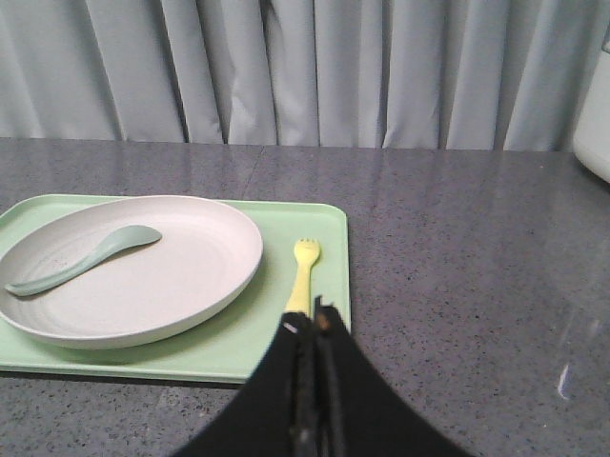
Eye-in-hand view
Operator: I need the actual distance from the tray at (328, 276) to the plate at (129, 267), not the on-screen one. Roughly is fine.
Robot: 0.19 m
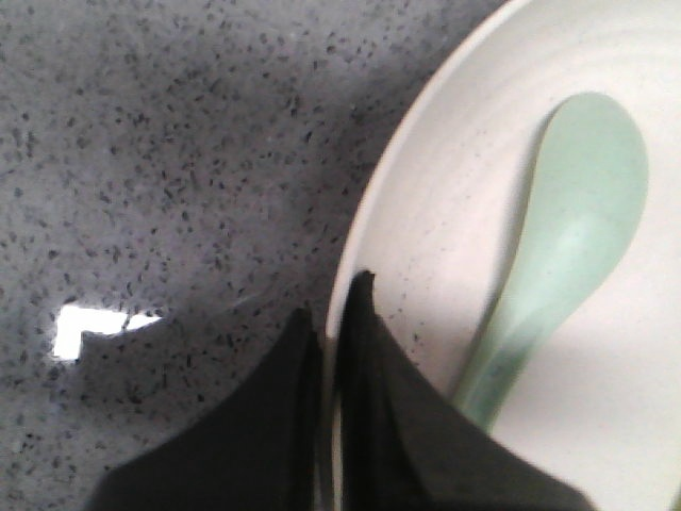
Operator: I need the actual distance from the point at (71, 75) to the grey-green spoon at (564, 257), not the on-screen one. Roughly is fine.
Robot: 0.16 m
